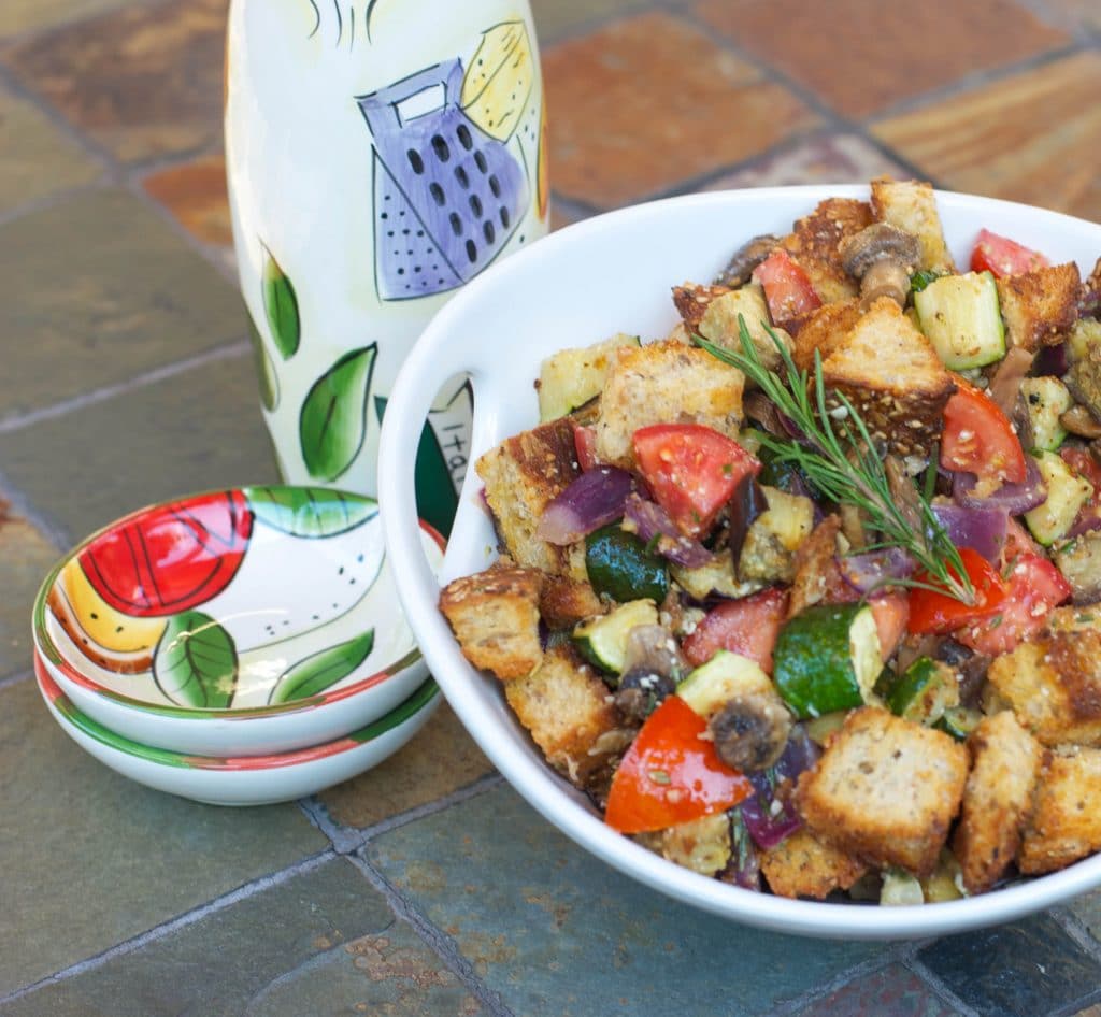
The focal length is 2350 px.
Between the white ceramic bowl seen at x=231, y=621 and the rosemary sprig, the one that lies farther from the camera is the white ceramic bowl.
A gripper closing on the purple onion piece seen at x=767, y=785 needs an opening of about 1.8 centimetres.
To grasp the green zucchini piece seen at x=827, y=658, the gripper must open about 2.7 centimetres.
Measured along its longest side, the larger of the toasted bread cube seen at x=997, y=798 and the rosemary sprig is the rosemary sprig.
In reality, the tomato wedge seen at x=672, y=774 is 3.2 centimetres wide.
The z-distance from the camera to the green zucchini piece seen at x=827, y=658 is 57.3 centimetres.
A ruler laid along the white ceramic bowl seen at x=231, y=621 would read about 11.3 centimetres.
